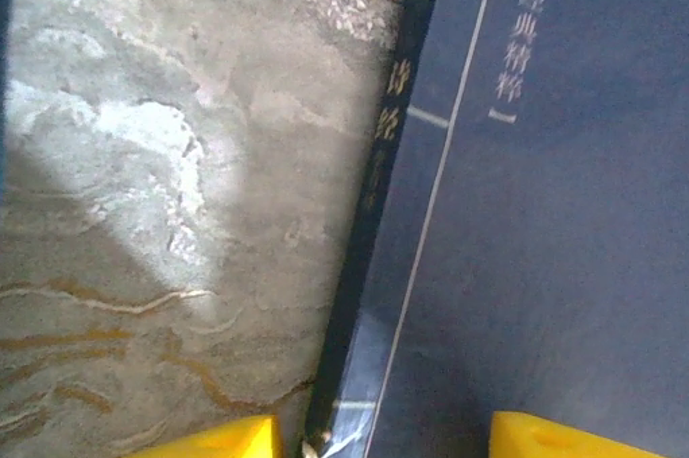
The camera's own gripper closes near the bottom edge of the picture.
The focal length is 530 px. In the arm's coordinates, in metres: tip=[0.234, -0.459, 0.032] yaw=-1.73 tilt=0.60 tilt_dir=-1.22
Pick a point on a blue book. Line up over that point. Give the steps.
Blue book: pixel (599, 190)
Spot straight below the gripper: (382, 442)
Gap right in the image: about 0.048 m
Gap up in the image: about 0.043 m
Image right, in the arm's axes = (cos(yaw), sin(yaw)) = (cos(-1.73), sin(-1.73)) = (-0.159, -0.987)
Image up, in the arm's axes = (-sin(yaw), cos(yaw)) = (0.987, -0.159)
Move = gap right * image right + gap up * image up = 0.048 * (-0.159, -0.987) + 0.043 * (0.987, -0.159) = (0.035, -0.054) m
Goal = tip + move = (0.234, -0.459) + (0.035, -0.054) = (0.269, -0.513) m
Length of the move = sqrt(0.035^2 + (-0.054)^2) = 0.064 m
Lined up before moving (within 0.02 m)? 0.064 >= 0.02, so no
